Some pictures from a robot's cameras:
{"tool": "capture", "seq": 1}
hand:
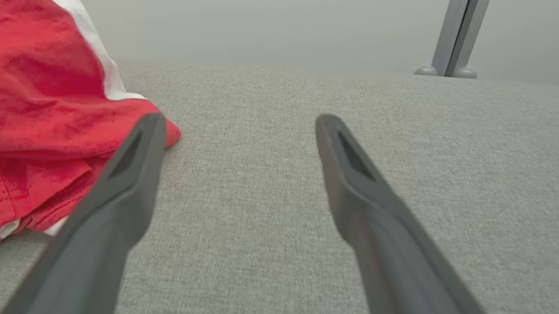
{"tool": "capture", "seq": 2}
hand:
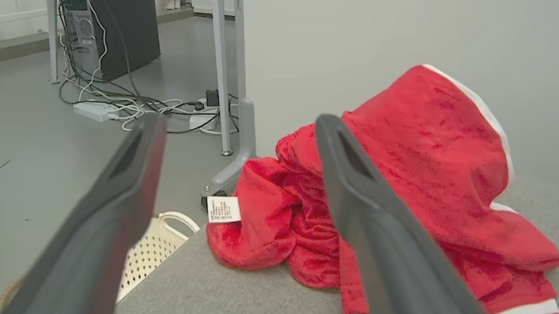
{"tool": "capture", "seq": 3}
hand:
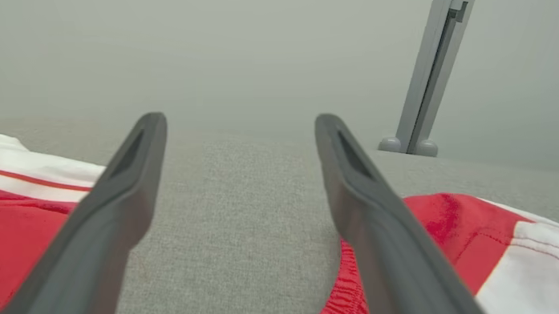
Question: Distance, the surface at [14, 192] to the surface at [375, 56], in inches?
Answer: about 22.4 inches

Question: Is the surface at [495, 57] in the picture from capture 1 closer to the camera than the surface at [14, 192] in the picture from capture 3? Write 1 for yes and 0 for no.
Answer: 0

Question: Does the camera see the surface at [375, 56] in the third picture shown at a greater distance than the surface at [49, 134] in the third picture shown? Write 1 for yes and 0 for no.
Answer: 1

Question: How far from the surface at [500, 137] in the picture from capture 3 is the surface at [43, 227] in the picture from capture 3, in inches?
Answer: about 29.7 inches

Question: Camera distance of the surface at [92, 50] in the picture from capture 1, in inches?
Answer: about 9.2 inches

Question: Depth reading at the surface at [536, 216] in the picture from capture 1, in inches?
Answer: about 9.9 inches

